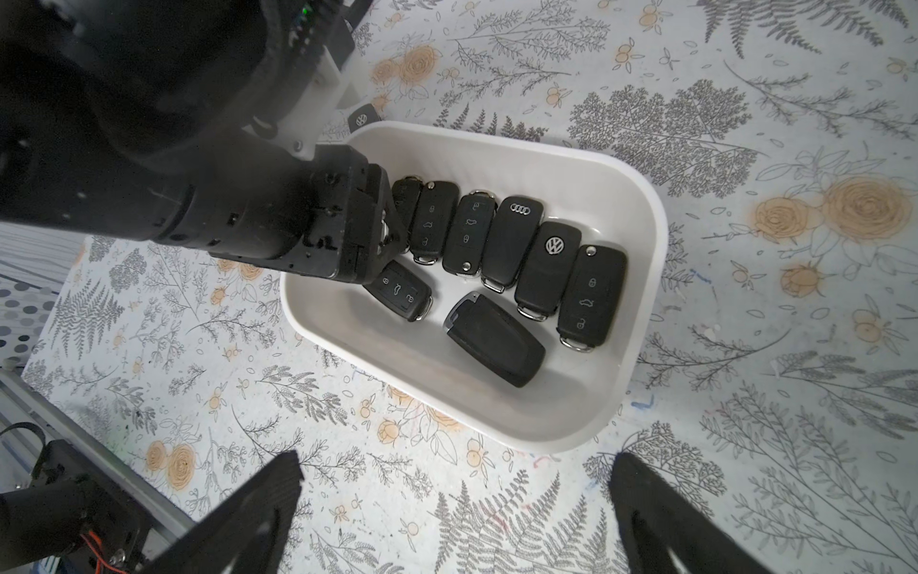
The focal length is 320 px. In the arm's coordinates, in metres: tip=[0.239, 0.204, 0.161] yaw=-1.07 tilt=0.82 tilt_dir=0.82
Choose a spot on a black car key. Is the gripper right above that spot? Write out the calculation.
Black car key: pixel (479, 325)
Where the gripper would land: (506, 436)
Gap right in the picture ≈ -0.025 m
Gap up in the picture ≈ 0.065 m
Picture right, in the arm's axes = (cos(yaw), sin(yaw)) = (cos(-1.07), sin(-1.07)) = (0.480, -0.877)
Picture up, in the arm's axes = (-sin(yaw), cos(yaw)) = (0.877, 0.480)
Move = gap right × picture right + gap up × picture up = -0.025 × (0.480, -0.877) + 0.065 × (0.877, 0.480) = (0.045, 0.053) m
New position = tip + move = (0.239, 0.204) + (0.045, 0.053) = (0.284, 0.257) m
Distance to move = √(0.045² + 0.053²) = 0.070 m
Lined up (within 0.02 m)? 0.070 ≥ 0.02, so no
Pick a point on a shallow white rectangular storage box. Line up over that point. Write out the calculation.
Shallow white rectangular storage box: pixel (600, 188)
Where the gripper would land: (506, 436)
Gap right in the picture ≈ 0.064 m
Gap up in the picture ≈ 0.137 m
Picture right, in the arm's axes = (cos(yaw), sin(yaw)) = (cos(-1.07), sin(-1.07)) = (0.480, -0.877)
Picture up, in the arm's axes = (-sin(yaw), cos(yaw)) = (0.877, 0.480)
Move = gap right × picture right + gap up × picture up = 0.064 × (0.480, -0.877) + 0.137 × (0.877, 0.480) = (0.151, 0.010) m
New position = tip + move = (0.239, 0.204) + (0.151, 0.010) = (0.390, 0.214) m
Distance to move = √(0.151² + 0.010²) = 0.151 m
Lined up to begin with (within 0.02 m)? 0.151 ≥ 0.02, so no
